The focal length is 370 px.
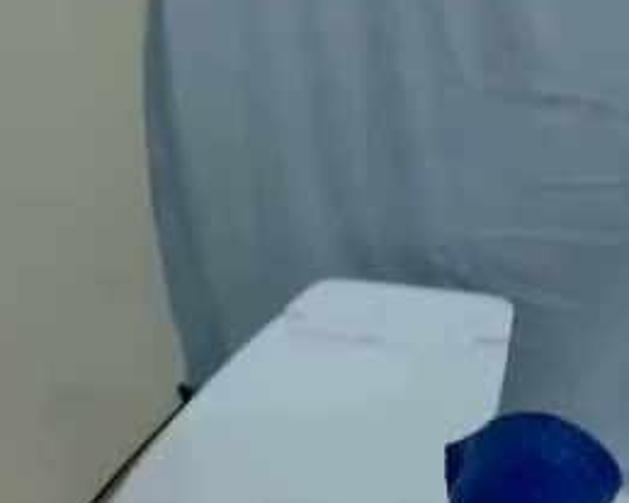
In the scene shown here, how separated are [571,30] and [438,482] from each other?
741 millimetres

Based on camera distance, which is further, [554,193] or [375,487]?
[554,193]

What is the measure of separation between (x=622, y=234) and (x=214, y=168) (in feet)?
3.205

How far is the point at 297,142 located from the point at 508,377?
710mm

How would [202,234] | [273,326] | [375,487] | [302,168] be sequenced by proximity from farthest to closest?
[202,234] → [302,168] → [273,326] → [375,487]

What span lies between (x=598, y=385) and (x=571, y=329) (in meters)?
0.149

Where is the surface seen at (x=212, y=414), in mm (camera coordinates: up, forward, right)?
(-196, 469, -141)

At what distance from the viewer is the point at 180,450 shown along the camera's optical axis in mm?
422

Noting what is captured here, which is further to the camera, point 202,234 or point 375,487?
point 202,234

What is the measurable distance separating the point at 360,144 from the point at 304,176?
15.7 cm

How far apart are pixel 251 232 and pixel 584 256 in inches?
31.15

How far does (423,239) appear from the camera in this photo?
0.745 m

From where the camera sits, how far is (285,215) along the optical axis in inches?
37.22

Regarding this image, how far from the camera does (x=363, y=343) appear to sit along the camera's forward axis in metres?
0.547

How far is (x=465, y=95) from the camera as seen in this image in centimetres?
65.4

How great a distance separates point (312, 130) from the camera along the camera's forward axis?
2.828 feet

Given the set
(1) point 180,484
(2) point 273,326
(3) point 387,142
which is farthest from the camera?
(3) point 387,142

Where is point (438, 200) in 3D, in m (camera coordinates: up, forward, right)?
(0.108, 0.714, 0.234)

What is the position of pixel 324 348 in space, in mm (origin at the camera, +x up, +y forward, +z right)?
(-142, 555, 10)

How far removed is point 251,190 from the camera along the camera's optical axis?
3.263ft

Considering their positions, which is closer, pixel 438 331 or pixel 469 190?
pixel 438 331

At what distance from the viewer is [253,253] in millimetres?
1030

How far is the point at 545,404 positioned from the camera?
634mm
